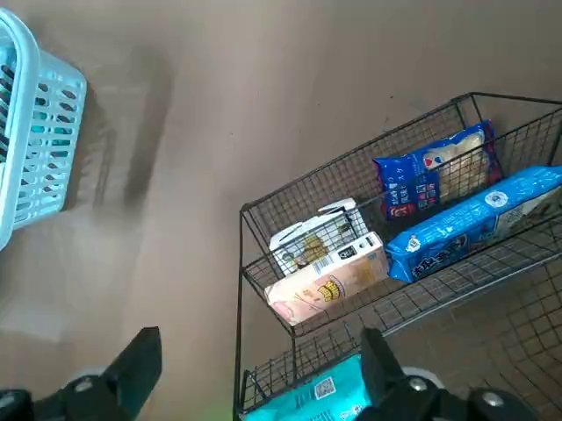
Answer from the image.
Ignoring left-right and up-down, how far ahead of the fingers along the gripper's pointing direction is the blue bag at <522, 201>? 231 mm
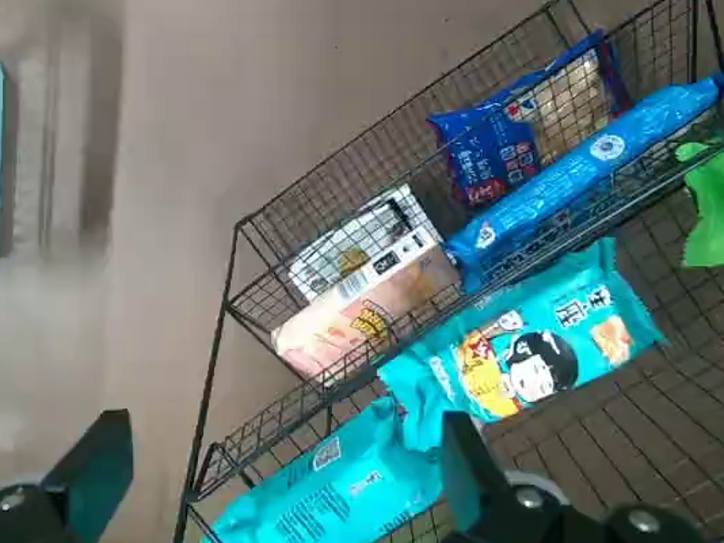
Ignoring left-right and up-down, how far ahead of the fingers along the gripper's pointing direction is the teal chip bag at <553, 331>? 70 mm
